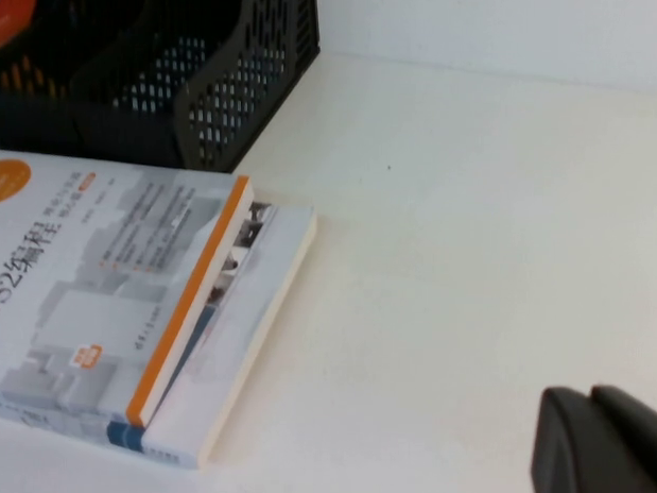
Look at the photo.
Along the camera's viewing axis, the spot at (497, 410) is 36.1 centimeters out.
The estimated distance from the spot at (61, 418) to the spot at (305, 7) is 41.2 centimeters.
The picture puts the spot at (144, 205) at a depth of 43.2 centimeters.
